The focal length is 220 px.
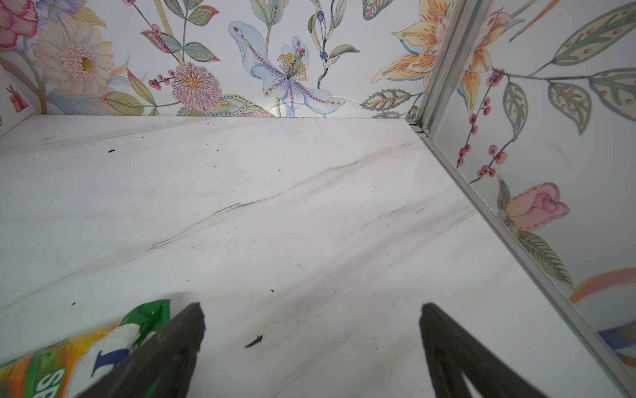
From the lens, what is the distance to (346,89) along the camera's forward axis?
45.5 centimetres

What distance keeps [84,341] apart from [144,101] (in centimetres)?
43.3

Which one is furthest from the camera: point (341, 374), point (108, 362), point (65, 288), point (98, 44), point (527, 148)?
point (98, 44)

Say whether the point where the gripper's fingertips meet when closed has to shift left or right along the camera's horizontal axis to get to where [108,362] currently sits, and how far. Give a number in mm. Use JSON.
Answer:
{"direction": "left", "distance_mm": 111}

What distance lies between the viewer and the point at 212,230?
232 mm

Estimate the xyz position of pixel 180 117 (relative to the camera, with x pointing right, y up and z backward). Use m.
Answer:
(-0.236, 0.120, -0.406)

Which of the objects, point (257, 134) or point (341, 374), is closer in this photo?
point (341, 374)

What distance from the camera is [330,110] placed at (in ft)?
1.56

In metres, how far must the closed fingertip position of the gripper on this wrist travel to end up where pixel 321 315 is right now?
0.10

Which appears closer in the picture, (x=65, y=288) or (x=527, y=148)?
(x=65, y=288)

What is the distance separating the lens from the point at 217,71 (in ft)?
1.38

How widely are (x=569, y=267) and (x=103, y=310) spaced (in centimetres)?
45.3

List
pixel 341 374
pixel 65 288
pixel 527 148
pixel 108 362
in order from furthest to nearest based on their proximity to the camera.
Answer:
pixel 527 148, pixel 65 288, pixel 341 374, pixel 108 362

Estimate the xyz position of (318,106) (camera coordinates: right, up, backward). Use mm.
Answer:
(18, 162, -471)

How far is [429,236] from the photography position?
9.39 inches

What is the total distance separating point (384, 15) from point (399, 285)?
0.40 metres

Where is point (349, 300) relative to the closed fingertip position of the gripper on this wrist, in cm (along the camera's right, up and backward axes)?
(3.5, -3.8, -9.3)

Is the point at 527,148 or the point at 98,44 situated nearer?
the point at 527,148

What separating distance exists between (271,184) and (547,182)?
1.098 feet

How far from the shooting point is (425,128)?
0.47 meters

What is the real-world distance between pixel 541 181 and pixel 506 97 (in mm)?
121

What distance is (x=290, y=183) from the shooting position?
0.29 metres

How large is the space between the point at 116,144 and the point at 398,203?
0.41 metres

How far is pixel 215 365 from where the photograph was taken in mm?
153

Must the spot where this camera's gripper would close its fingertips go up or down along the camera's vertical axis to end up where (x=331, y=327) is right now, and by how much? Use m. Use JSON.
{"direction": "down", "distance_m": 0.051}

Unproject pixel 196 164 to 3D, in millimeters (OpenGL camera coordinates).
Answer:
(-157, 31, -310)

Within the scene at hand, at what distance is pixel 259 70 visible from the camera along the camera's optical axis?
42.5cm
